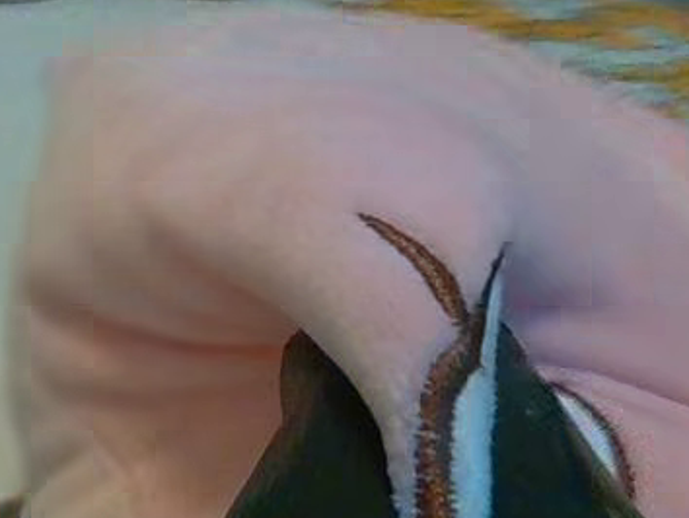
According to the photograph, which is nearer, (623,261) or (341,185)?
(341,185)

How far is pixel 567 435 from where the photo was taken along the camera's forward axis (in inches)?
2.53

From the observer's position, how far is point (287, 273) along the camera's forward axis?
7.4 centimetres

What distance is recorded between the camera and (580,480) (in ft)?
0.201

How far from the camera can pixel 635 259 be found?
0.433ft

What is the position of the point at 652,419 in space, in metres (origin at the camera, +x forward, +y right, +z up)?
(0.107, 0.042, -0.022)

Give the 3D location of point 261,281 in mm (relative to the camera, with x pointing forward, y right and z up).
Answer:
(78, -8, -2)

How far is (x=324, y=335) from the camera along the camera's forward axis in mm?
69

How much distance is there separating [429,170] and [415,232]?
0.048 feet

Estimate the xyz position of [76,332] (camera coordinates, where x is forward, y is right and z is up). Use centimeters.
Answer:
(13.3, -4.5, -1.2)

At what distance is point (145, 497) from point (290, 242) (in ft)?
0.233

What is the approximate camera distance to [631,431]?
0.337 feet

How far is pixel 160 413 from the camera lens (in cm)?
12.9

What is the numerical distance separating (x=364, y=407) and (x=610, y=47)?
125.5 cm

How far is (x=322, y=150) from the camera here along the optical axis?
8.8 centimetres

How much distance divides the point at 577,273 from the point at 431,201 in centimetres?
4.6

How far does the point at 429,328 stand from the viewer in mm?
67

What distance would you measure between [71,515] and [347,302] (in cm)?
9.1

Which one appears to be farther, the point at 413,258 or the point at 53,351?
the point at 53,351

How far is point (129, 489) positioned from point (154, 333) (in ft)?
0.096

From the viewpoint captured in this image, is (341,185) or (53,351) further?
(53,351)
